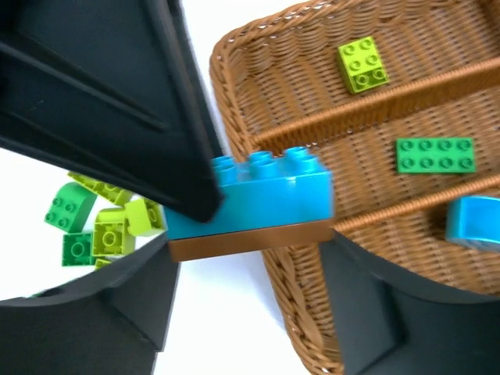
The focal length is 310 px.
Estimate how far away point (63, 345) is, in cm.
5.8
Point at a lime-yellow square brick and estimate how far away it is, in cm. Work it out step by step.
Position in the image: (363, 65)
Opposite edges: (352, 42), (370, 89)
Size in pixels = √((370 − 352)² + (89 − 42)²) = 50 px
Actual size ≈ 4.7 cm
Depth = focal length × actual size / size in pixels = 310 × 4.7 / 50 = 29.1 cm
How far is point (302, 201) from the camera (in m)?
0.116
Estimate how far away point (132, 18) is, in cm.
8.1
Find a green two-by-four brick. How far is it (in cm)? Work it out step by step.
Position in the image: (435, 154)
Opposite edges: (395, 155), (474, 155)
Size in pixels = 474 − 395 = 79 px
Actual size ≈ 6.5 cm
Depth = focal length × actual size / size in pixels = 310 × 6.5 / 79 = 25.5 cm
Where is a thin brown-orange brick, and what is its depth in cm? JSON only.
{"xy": [258, 237], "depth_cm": 11.9}
